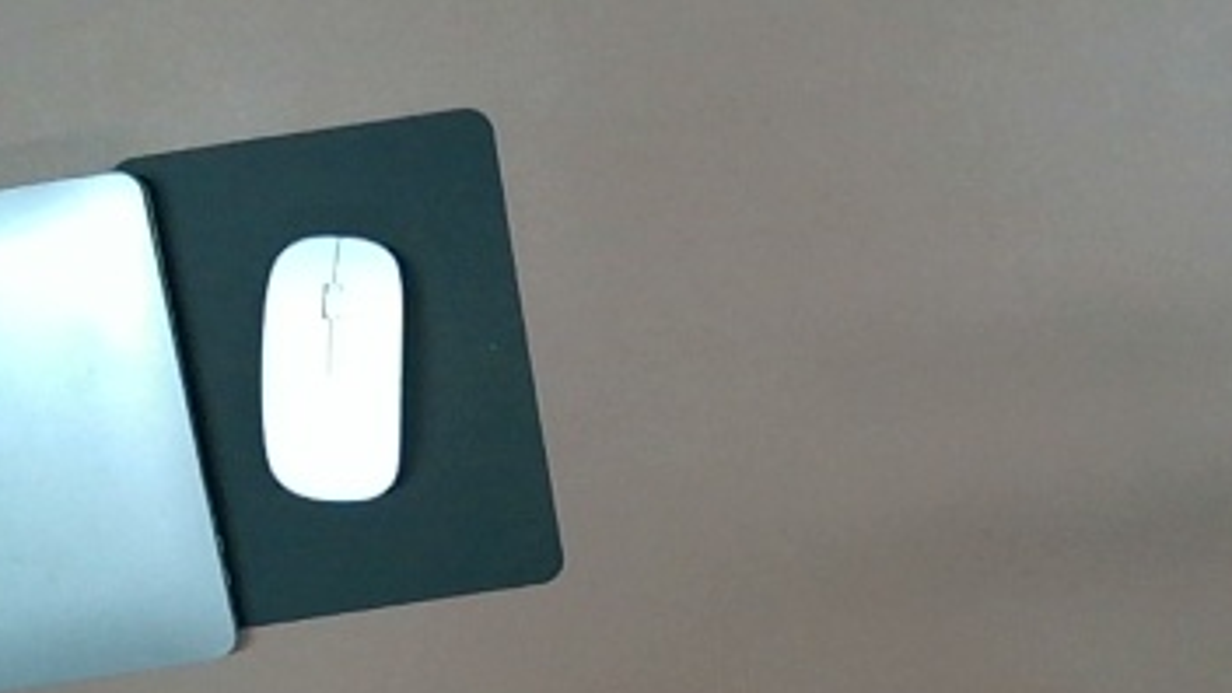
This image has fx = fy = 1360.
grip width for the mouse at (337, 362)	6 cm.
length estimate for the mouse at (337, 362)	11 cm.
